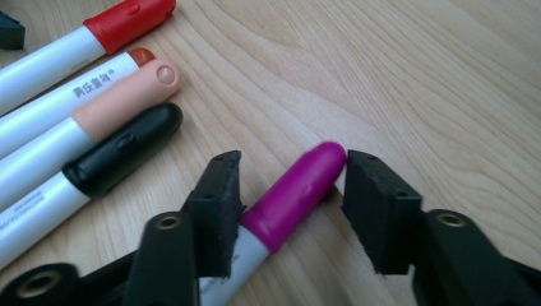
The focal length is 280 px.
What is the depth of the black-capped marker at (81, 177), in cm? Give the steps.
Physical span ~ 1.5 cm
Opposite edges: (70, 162), (95, 196)
Span in the image = sqrt((95 - 70)**2 + (196 - 162)**2) = 42 px
Distance = focal length * physical span / span in the image = 280 * 1.5 / 42 = 10.0 cm
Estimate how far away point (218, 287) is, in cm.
7.5
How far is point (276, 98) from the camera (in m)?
0.132
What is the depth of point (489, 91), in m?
0.135
